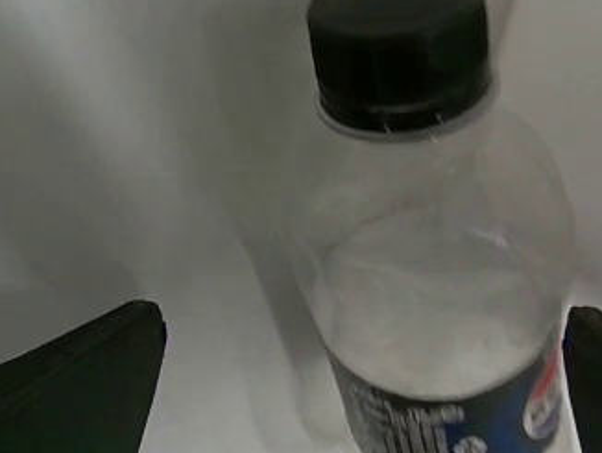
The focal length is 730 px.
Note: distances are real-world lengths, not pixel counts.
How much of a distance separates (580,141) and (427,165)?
0.042m

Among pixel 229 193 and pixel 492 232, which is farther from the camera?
pixel 229 193

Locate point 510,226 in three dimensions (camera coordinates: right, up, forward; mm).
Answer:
(40, 0, 135)

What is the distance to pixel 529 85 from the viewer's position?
159 mm

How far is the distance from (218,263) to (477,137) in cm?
6.4

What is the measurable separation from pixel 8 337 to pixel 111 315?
0.025 metres

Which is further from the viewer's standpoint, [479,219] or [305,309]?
[305,309]

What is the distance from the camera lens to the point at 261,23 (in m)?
0.138

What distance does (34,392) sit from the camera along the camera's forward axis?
10.1 cm

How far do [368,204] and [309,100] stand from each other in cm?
3.4

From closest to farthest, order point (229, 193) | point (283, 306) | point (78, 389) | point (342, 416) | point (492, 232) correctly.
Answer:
point (78, 389)
point (492, 232)
point (229, 193)
point (283, 306)
point (342, 416)

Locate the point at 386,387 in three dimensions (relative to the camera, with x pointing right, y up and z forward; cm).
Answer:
(1.7, -3.2, 14.3)

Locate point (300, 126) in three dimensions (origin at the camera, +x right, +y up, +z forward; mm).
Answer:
(0, 21, 156)

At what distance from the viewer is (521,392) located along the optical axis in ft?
0.478

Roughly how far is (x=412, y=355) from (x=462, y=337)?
0.033 feet

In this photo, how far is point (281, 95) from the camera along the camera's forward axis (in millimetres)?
149

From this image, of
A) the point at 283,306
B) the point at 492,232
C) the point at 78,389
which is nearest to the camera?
the point at 78,389

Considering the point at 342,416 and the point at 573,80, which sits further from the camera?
the point at 342,416

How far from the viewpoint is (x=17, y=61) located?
12.1cm

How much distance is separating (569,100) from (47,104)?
0.333ft

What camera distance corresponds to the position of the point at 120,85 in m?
0.131

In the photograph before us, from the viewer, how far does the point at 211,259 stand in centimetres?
16.3

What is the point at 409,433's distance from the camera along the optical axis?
0.151 metres
